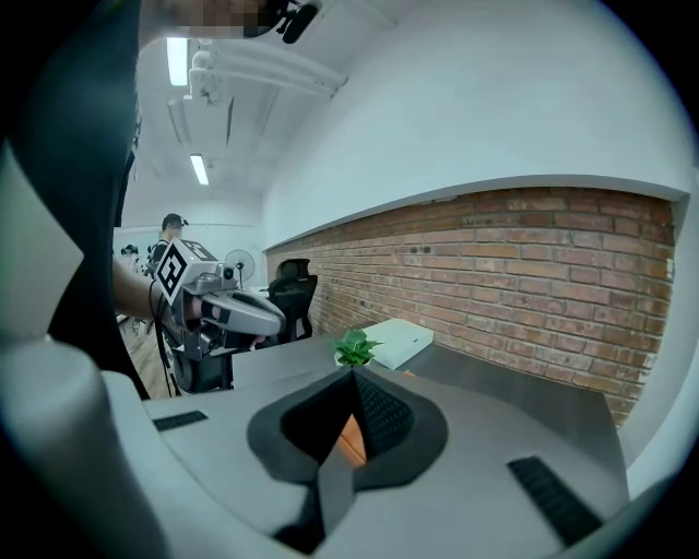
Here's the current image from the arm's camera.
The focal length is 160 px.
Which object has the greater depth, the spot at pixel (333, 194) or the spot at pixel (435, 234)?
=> The spot at pixel (333, 194).
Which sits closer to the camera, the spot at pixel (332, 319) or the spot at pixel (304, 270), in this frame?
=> The spot at pixel (304, 270).
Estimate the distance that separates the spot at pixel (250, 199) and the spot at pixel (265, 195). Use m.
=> Approximately 0.73 m.
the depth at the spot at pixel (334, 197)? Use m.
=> Approximately 1.13 m.
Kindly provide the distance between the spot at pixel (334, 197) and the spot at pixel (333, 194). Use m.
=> Approximately 0.03 m.
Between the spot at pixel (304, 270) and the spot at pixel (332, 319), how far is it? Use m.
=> Approximately 0.54 m.
